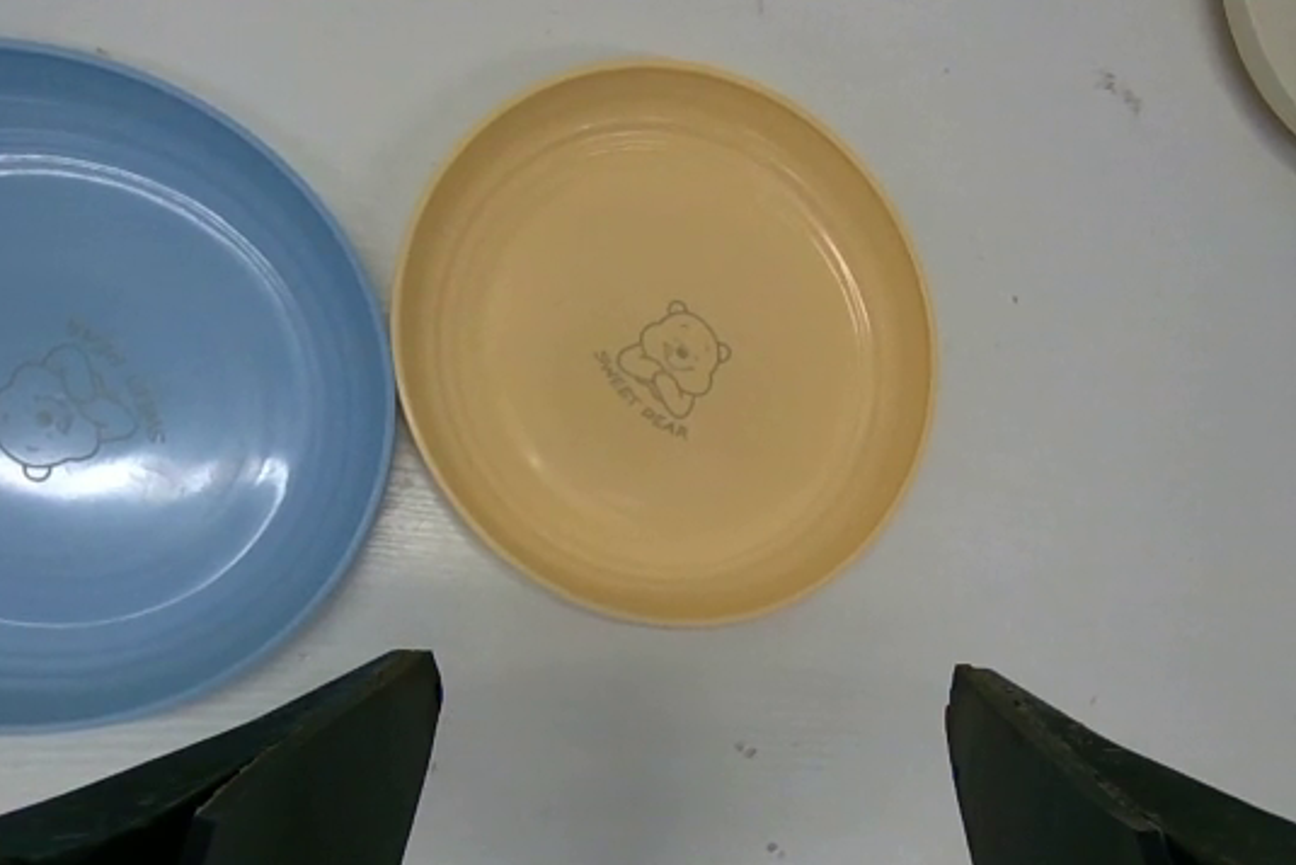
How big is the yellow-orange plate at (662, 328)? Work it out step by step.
Physical span ≈ 19.5 cm
Opposite edges: (464, 143), (865, 544)
Span in pixels = √((865 − 464)² + (544 − 143)²) = 567 px
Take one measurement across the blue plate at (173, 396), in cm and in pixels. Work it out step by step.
Physical span ≈ 18.4 cm
Opposite edges: (171, 88), (171, 701)
Span in pixels = 701 − 88 = 613 px
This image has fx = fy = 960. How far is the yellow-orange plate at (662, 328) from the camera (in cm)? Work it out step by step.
Depth = focal length × physical span ÷ span in pixels = 960 × 19.5 ÷ 567 = 33.0 cm
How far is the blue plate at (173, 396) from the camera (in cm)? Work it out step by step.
Depth = focal length × physical span ÷ span in pixels = 960 × 18.4 ÷ 613 = 28.8 cm
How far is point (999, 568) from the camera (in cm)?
40.2
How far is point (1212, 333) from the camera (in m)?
0.440
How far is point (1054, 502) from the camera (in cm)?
41.1
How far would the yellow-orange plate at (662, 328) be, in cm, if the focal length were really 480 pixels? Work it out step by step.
Depth = focal length × physical span ÷ span in pixels = 480 × 19.5 ÷ 567 = 16.5 cm
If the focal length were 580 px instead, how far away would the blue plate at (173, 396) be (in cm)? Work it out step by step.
Depth = focal length × physical span ÷ span in pixels = 580 × 18.4 ÷ 613 = 17.4 cm
